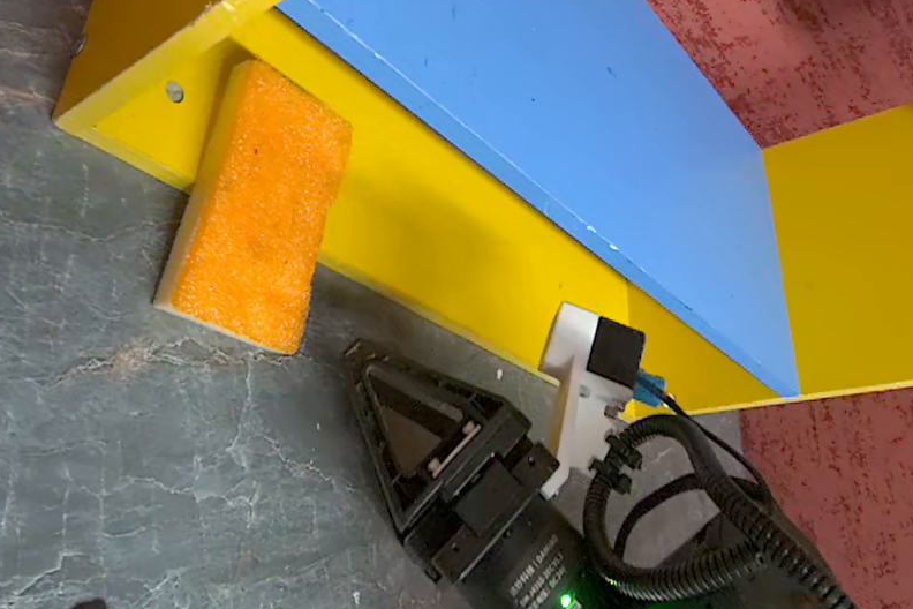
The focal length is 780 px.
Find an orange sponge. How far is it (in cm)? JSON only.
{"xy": [258, 208], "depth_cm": 36.8}
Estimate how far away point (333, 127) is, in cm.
41.5
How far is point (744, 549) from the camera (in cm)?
27.6
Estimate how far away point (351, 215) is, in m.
0.443
